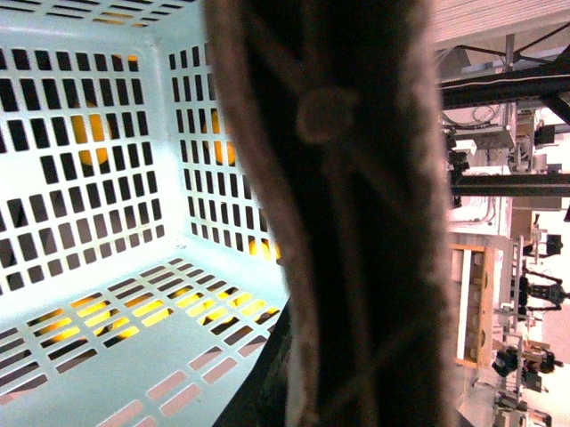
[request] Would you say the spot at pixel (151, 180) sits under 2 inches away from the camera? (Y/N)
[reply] N
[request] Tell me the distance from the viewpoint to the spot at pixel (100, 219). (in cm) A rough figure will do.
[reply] 13 centimeters, roughly.
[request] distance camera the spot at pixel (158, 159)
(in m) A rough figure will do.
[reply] Around 0.14 meters.
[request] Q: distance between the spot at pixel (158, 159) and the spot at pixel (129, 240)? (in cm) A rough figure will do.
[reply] About 3 centimeters, straight-line.
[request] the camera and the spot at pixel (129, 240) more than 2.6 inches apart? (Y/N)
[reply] Y
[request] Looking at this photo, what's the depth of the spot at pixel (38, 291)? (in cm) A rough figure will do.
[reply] 12 centimeters or so.
